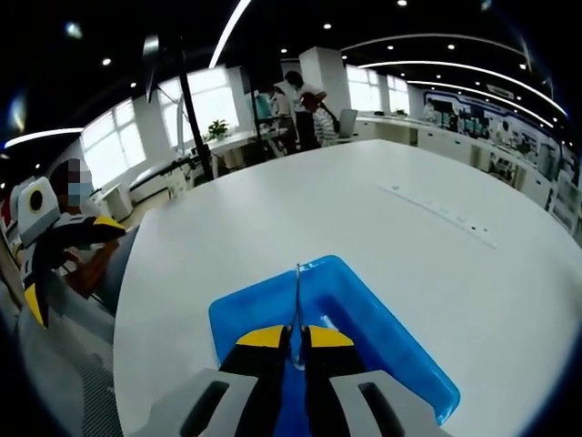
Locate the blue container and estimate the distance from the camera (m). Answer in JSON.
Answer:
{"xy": [382, 329], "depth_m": 0.118}

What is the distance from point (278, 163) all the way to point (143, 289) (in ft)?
1.926

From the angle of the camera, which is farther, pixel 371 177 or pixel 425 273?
pixel 371 177

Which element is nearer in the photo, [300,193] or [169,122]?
[300,193]

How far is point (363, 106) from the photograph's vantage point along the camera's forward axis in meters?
4.114

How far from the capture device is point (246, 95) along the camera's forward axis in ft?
5.013

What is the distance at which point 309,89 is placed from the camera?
5.633 feet

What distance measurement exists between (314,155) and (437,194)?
488 millimetres

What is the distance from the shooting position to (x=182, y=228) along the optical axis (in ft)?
1.216

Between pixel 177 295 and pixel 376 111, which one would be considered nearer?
pixel 177 295

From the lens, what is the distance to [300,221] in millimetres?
325

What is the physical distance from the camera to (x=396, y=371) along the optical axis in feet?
0.348

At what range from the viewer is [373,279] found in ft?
0.675

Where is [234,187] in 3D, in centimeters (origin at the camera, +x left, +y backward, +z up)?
(16.9, -52.2, 13.5)

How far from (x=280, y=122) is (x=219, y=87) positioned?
242.7 centimetres

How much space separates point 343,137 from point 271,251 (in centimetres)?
197.8

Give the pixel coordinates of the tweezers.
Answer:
(297, 291)

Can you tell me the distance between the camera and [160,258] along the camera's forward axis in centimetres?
29.4

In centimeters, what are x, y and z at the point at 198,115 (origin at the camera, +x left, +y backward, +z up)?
(193.5, -303.4, 244.0)
